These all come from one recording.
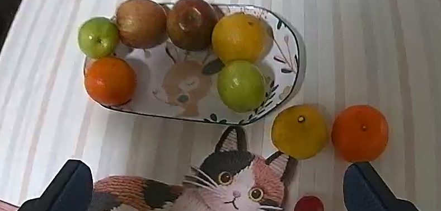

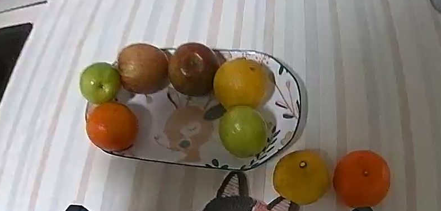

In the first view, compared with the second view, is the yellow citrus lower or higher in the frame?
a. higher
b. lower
a

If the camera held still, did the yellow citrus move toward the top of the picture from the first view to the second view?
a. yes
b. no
b

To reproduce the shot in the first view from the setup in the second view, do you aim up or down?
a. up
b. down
b

